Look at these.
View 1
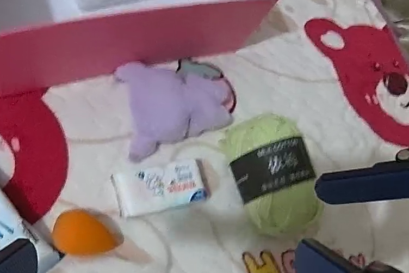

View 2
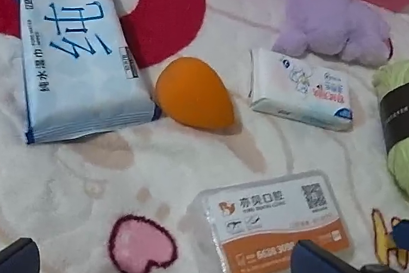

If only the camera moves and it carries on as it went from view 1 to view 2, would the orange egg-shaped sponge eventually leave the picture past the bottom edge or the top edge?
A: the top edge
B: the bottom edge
A: the top edge

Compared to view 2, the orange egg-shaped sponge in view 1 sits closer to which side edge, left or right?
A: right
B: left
B: left

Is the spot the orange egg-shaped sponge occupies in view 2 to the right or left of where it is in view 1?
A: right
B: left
A: right

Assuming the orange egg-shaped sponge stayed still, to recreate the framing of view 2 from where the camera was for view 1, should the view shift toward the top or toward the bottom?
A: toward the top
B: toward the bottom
B: toward the bottom

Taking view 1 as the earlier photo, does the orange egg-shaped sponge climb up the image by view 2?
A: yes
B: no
A: yes

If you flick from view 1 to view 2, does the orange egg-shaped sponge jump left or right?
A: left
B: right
B: right

